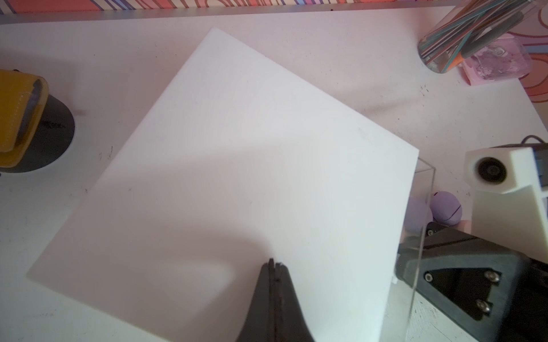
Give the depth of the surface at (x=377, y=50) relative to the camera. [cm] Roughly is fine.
Close to 38 cm.

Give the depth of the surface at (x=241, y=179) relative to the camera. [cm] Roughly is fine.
Close to 11 cm.

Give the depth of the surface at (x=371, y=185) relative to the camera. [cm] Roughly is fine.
Close to 12 cm.

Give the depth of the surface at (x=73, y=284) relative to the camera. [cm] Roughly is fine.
Close to 8 cm.

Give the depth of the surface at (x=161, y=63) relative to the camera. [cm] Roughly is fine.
Close to 26 cm.

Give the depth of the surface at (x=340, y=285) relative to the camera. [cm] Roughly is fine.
Close to 10 cm.

